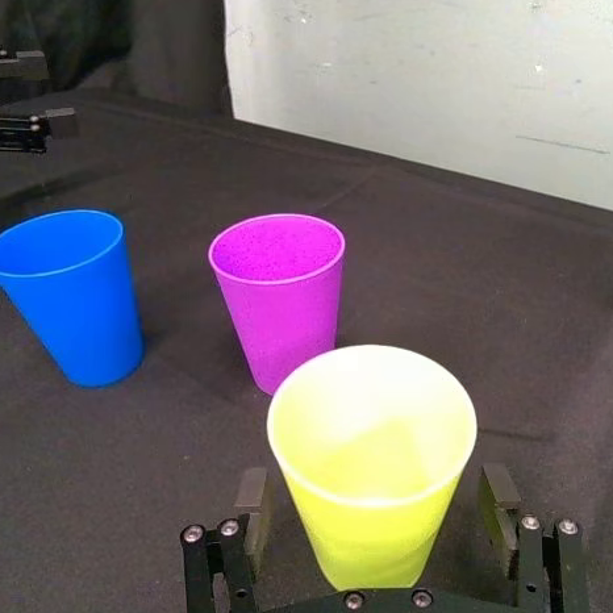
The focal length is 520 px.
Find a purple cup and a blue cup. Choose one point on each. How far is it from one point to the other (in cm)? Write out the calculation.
Purple cup: at (276, 265), depth ≈ 28.1 cm
Blue cup: at (90, 324), depth ≈ 25.7 cm
Difference in the image plane ≈ 9.5 cm
Depth difference = 28.1 - 25.7 = 2.4 cm
Straight-line distance = √(difference in the image plane² + depth difference²) = √(9.5² + 2.4²) = 9.8 cm
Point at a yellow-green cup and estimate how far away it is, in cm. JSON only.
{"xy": [372, 425], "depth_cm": 19.9}
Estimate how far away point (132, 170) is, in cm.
53.6
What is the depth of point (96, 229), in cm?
28.1
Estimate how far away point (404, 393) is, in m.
0.19
